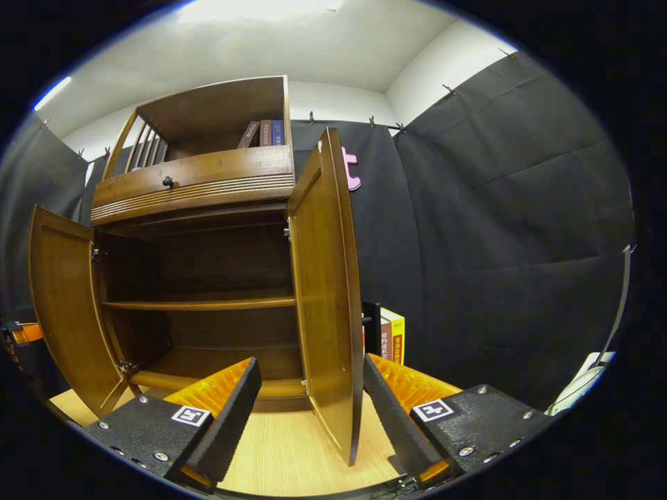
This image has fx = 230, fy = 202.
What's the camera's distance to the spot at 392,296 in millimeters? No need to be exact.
1097
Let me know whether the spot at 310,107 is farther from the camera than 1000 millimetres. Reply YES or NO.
YES
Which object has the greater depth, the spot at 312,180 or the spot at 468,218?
spot at 468,218
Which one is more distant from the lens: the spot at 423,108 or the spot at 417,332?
spot at 423,108
